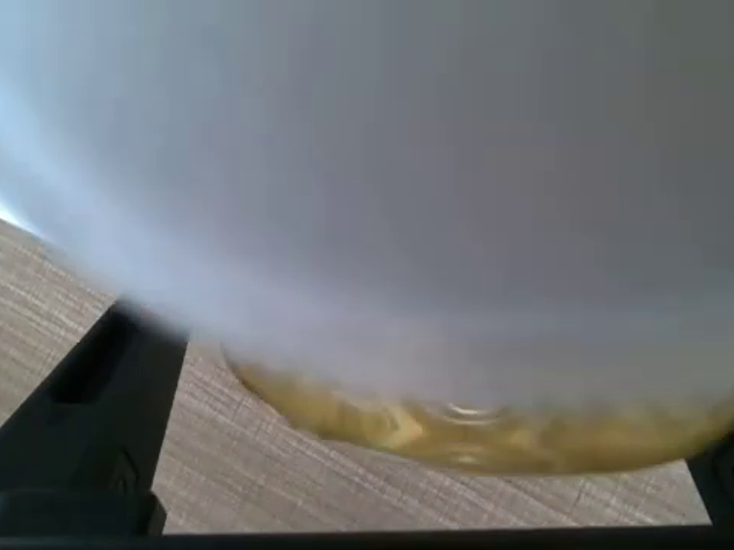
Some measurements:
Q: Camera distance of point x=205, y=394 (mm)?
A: 195
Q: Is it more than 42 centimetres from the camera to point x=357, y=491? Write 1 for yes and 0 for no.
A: 0
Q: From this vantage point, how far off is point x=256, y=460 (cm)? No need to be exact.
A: 19
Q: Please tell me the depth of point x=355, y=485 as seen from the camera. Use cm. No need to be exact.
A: 19
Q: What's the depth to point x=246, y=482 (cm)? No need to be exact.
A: 19
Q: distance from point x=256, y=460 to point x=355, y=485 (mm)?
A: 39
